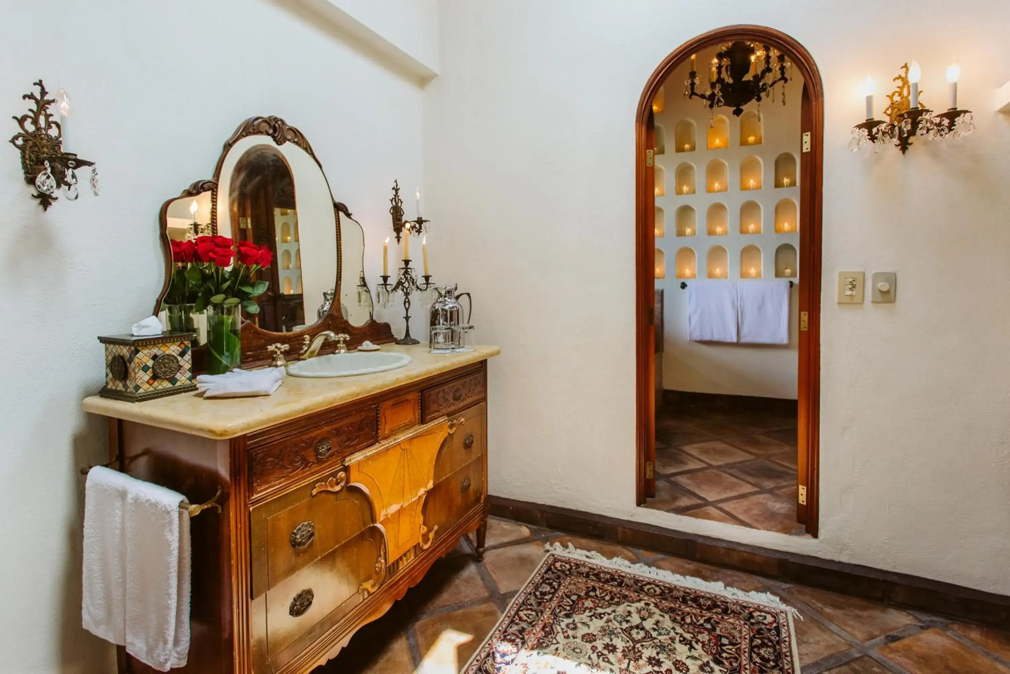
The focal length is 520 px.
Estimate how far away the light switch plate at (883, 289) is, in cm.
194.0
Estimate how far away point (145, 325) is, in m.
1.385
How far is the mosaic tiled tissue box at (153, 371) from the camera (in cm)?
134.5
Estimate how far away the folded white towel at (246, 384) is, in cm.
136.1
